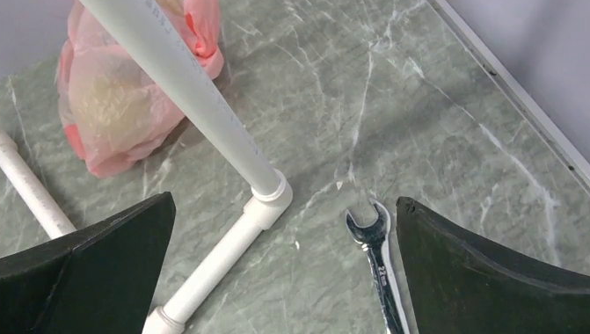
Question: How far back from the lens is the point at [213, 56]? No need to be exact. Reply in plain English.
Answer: Roughly 16 inches from the viewpoint.

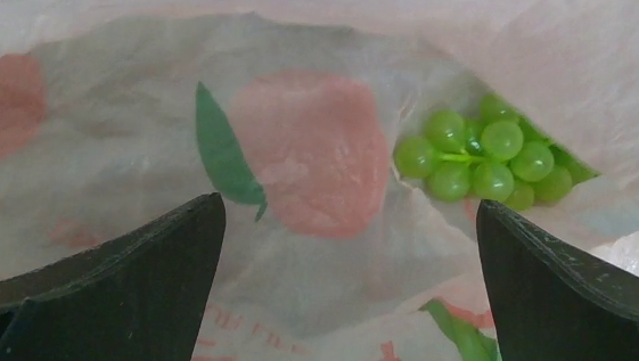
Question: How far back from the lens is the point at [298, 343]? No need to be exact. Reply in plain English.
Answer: Roughly 8 inches from the viewpoint.

